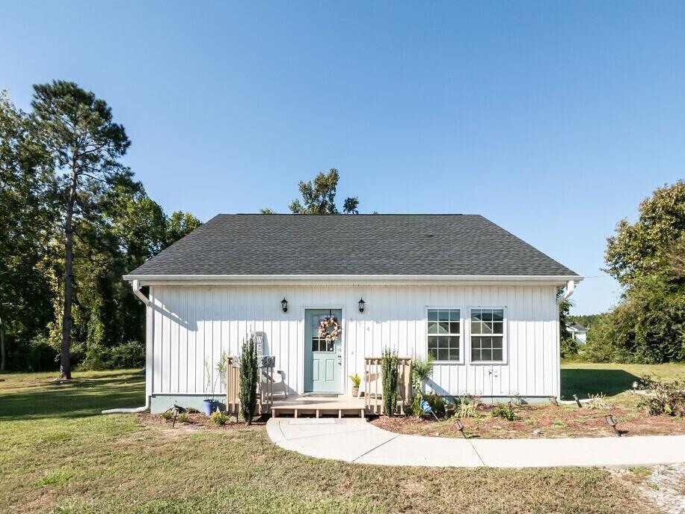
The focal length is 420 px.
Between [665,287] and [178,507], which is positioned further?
[665,287]

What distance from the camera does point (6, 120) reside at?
60.0 ft

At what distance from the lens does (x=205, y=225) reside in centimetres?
1264

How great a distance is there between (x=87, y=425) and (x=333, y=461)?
532 centimetres

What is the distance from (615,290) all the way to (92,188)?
30.3m

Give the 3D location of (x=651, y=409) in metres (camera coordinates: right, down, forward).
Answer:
(5.87, 2.90, 7.79)

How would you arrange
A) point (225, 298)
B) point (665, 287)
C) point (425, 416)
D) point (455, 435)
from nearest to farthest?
point (455, 435) < point (425, 416) < point (225, 298) < point (665, 287)

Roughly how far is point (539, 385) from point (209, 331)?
7.33 meters

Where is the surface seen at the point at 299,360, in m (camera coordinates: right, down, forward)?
(-0.94, 2.30, 9.30)

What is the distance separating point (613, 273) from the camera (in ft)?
91.2

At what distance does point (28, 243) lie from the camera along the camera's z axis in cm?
1892

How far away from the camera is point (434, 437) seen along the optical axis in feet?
21.6

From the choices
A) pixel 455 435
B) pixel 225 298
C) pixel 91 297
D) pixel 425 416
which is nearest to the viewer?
pixel 455 435

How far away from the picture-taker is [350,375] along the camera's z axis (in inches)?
366

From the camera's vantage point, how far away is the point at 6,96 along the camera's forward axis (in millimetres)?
18887

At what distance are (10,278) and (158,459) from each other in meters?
14.9

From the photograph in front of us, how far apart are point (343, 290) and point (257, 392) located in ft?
9.18

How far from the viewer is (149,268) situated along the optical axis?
31.6 feet

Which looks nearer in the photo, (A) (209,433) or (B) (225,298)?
(A) (209,433)

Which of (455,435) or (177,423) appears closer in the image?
(455,435)

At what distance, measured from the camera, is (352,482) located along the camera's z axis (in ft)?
15.6

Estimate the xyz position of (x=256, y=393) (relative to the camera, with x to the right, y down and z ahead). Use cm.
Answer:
(-164, 262, 812)

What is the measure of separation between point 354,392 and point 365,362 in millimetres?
889
